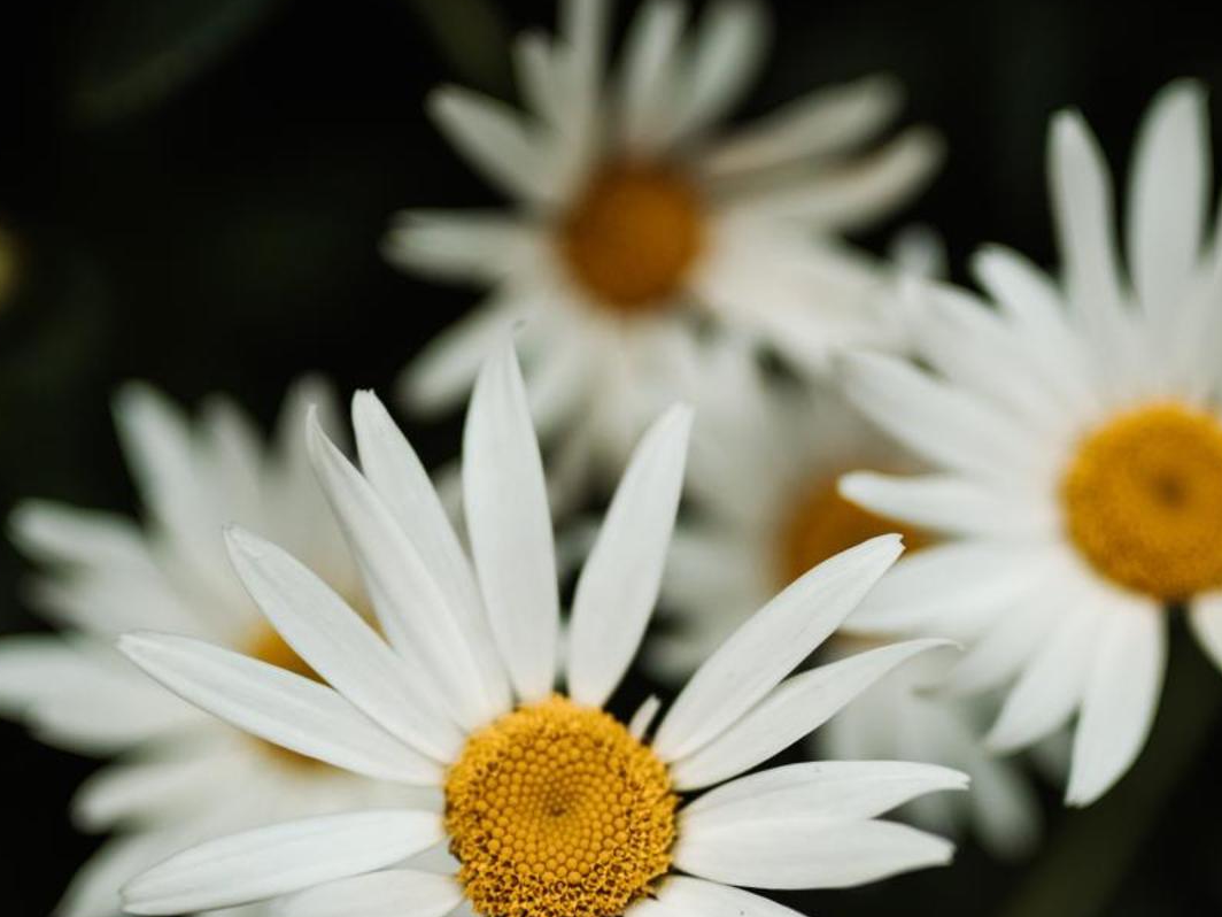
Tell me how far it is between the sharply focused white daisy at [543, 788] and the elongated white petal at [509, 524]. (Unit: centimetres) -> The Euclidean distance from the sharply focused white daisy at [543, 788] to the elongated white petal at [509, 524] measures 1.6 centimetres.
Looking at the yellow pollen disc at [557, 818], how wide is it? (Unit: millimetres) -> The physical width of the yellow pollen disc at [557, 818] comes out to 14 millimetres.
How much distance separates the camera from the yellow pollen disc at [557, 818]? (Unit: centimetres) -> The yellow pollen disc at [557, 818] has a depth from the camera of 17.7 centimetres.
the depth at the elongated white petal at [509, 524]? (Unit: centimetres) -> The elongated white petal at [509, 524] is at a depth of 17.7 centimetres.
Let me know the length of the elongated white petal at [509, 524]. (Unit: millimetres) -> The longest measurement of the elongated white petal at [509, 524] is around 21 millimetres.
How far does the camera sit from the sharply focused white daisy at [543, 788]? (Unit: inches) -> The camera sees the sharply focused white daisy at [543, 788] at a depth of 7.0 inches.
